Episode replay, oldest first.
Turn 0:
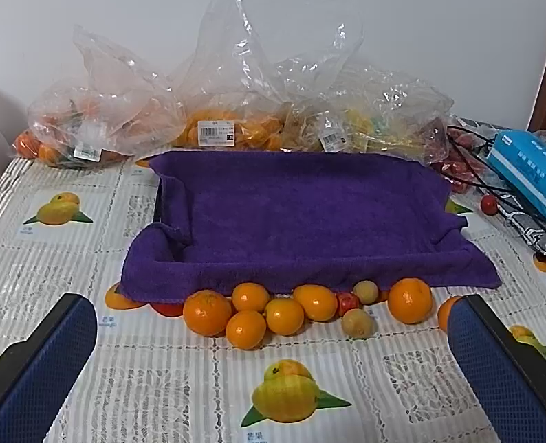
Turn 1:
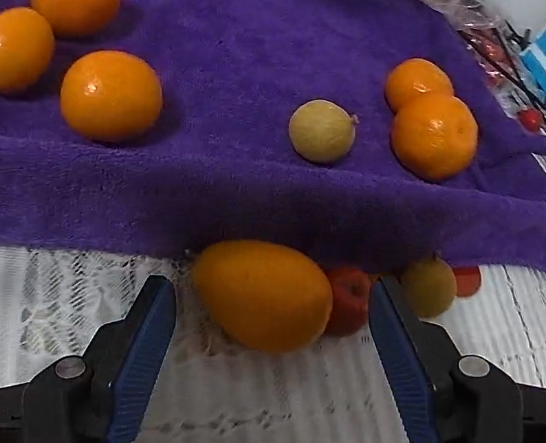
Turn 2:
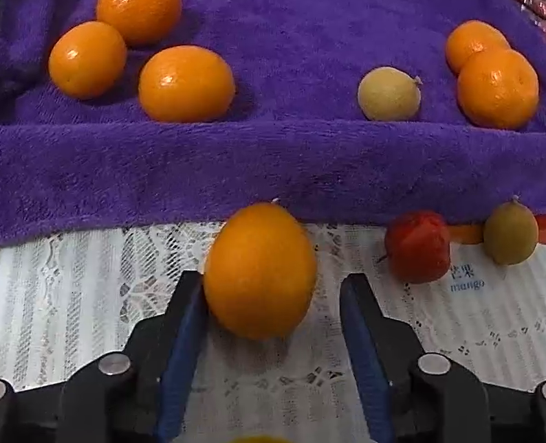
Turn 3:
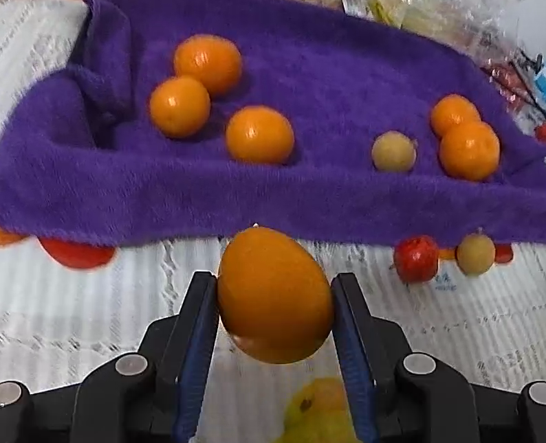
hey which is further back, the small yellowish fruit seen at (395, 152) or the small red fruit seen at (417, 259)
the small yellowish fruit
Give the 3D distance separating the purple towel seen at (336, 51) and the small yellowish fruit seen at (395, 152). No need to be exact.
6 inches
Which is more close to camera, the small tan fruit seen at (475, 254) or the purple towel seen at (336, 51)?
the small tan fruit
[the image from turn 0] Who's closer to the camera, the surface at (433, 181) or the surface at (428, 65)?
the surface at (433, 181)
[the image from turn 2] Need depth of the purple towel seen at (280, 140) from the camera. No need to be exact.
5 inches
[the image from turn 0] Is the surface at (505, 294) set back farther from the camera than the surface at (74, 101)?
no
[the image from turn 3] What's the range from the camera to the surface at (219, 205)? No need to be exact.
7 inches
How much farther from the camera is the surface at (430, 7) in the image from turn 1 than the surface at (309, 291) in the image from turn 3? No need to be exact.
7 inches
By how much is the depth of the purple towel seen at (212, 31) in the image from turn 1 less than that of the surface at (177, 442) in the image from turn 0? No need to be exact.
3 inches
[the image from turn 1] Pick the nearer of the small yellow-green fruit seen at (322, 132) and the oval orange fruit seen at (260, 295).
the oval orange fruit
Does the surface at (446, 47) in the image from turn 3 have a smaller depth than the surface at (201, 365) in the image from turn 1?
no
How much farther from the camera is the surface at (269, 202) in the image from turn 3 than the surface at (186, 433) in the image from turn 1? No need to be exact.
3 inches
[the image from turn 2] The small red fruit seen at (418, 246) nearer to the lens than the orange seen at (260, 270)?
no
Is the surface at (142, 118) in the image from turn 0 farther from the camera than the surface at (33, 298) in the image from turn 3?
yes
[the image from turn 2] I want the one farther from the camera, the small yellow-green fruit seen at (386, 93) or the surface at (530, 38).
the surface at (530, 38)
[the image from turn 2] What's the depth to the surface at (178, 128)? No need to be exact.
5 inches
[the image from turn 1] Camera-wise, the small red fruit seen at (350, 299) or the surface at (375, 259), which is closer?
the small red fruit seen at (350, 299)
